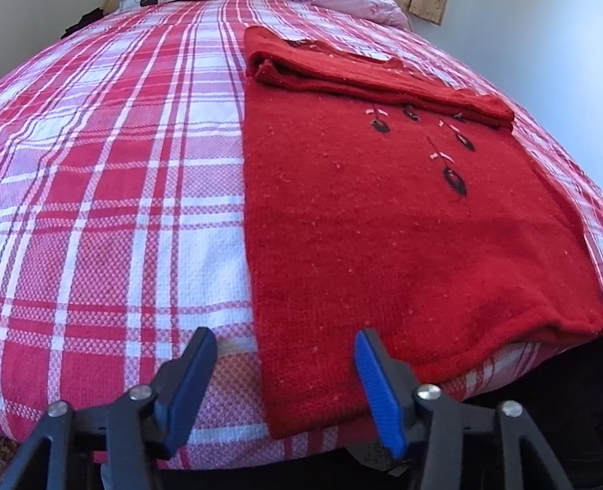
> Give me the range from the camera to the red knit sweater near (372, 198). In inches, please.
~7.2 in
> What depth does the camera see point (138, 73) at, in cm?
~29.1 cm
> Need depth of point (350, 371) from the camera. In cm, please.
~11.5 cm
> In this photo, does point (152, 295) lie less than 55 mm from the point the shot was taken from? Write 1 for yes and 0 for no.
0
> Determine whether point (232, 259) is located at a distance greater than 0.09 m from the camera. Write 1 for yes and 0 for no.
1
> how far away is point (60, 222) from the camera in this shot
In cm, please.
~13.3 cm
